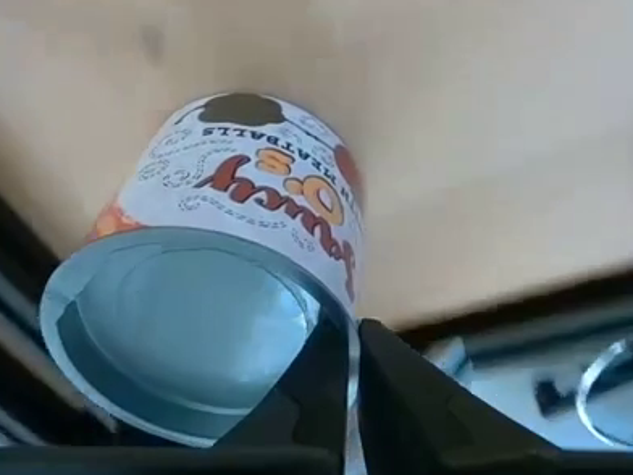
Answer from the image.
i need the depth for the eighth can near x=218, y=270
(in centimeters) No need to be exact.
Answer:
12 cm
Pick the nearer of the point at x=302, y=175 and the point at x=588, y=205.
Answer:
the point at x=302, y=175
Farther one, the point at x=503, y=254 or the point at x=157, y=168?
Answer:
the point at x=503, y=254
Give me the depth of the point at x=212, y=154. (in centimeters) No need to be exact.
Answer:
11 cm
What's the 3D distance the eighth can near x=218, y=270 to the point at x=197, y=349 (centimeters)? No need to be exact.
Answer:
2 cm
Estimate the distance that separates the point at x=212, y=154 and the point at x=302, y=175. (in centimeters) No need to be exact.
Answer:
2 cm
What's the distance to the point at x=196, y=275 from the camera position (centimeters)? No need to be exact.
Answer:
12 cm
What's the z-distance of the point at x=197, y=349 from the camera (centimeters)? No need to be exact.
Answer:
13 cm
